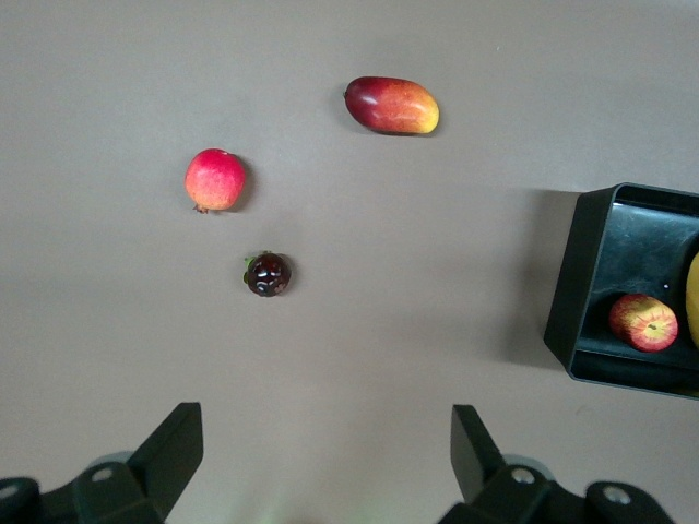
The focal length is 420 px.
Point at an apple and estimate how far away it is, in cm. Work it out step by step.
Pixel: (643, 322)
Opposite edges: (630, 344), (658, 300)
Apparent size = √((658 − 630)² + (344 − 300)²) = 52 px
Physical size ≈ 6.5 cm
Distance from the camera = focal length × physical size ÷ apparent size = 420 × 6.5 ÷ 52 = 52.5 cm
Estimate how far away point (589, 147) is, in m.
0.57
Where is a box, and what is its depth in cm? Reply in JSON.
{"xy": [578, 284], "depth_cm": 53.0}
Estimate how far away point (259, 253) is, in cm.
61.1
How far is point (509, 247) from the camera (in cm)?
59.5
